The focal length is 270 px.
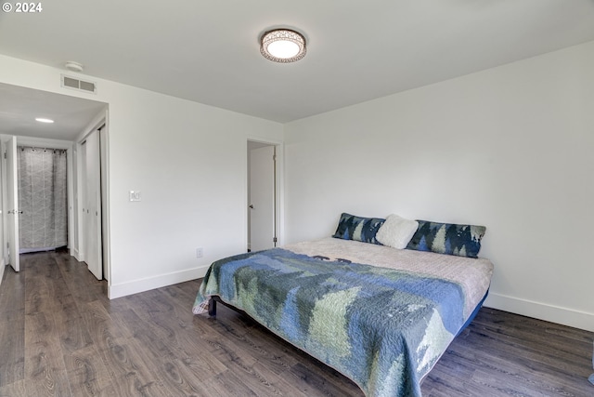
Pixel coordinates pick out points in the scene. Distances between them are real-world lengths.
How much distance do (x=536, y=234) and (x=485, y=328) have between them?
973 mm

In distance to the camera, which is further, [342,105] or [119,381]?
[342,105]

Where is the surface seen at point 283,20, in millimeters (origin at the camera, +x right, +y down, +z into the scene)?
(-94, -1243, 1882)

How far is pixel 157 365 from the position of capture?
1845 millimetres

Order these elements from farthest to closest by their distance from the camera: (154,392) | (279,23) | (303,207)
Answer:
(303,207) > (279,23) > (154,392)

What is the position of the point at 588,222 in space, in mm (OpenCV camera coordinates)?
(2415, 200, 2221)

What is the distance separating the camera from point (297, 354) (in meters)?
1.97

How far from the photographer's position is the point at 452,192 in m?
2.90

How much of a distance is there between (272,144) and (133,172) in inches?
90.6

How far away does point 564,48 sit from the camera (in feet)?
7.53

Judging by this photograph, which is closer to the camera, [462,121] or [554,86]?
[554,86]

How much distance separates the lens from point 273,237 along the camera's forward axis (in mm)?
4770

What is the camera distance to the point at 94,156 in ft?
12.0

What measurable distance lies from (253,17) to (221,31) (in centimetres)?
30

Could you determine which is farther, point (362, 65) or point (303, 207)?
point (303, 207)

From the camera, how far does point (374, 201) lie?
140 inches

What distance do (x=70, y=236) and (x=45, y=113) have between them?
2920 millimetres

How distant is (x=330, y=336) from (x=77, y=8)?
2591mm

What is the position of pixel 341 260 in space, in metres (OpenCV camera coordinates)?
(0.40, 0.57, 2.46)

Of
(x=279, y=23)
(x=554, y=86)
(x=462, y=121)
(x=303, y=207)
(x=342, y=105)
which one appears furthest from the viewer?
(x=303, y=207)

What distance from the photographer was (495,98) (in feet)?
8.63

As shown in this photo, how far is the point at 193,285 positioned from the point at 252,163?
260cm

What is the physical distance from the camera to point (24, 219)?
195 inches
